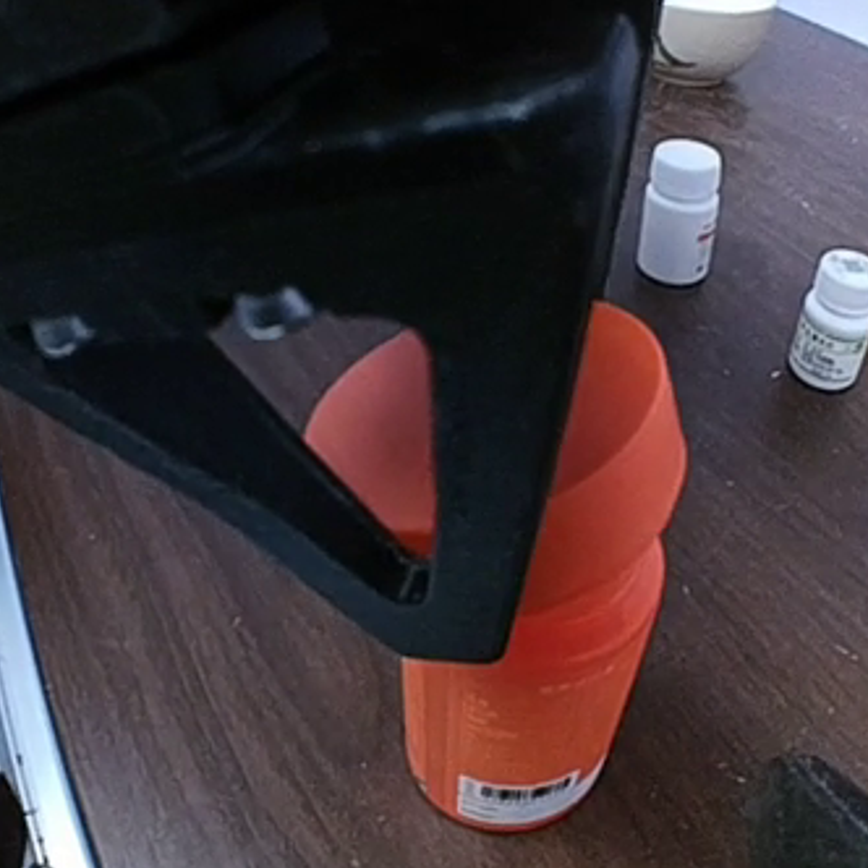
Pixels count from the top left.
> Do you need to move left to be aligned with the cap at (686, 171)?
A. No
B. Yes
A
> Looking at the image, does the orange bottle sit to the right of the end effector?
A. Yes
B. No
A
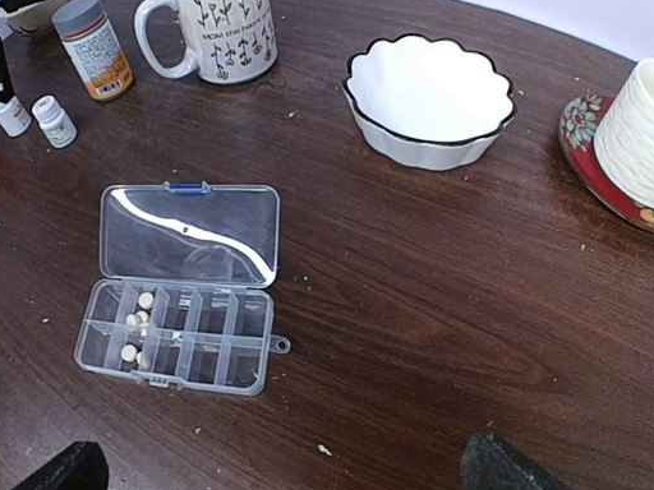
> Do you need to move left to be aligned with the white bottle at (58, 126)?
A. No
B. Yes
B
